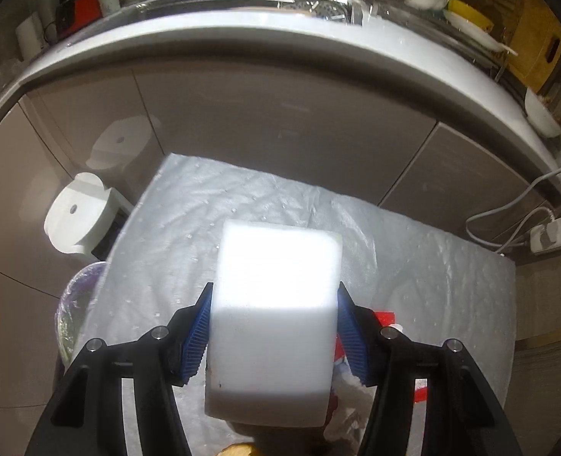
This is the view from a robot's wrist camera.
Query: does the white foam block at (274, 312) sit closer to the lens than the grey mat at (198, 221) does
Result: yes
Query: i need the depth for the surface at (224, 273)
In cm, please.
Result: Around 10.5 cm.
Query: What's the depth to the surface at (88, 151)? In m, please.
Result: 0.498 m, roughly.
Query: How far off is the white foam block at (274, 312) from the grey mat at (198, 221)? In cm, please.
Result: 17.8 cm
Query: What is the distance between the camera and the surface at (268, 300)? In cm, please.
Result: 10.0 cm or so.
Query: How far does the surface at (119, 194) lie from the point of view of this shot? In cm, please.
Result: Roughly 63.9 cm from the viewpoint.
